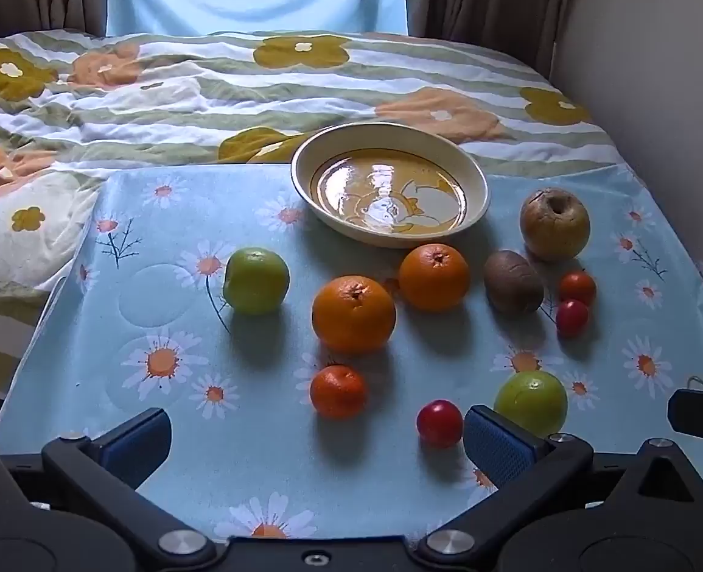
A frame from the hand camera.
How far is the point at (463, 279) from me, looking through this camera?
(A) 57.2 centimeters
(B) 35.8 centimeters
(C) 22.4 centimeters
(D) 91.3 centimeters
B

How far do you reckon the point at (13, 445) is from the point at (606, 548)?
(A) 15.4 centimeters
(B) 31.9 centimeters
B

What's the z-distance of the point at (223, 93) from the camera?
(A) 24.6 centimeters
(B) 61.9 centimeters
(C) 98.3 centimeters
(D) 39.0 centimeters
C

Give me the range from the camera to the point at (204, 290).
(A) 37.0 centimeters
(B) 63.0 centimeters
A

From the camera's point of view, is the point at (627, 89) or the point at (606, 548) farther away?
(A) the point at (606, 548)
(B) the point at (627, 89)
B

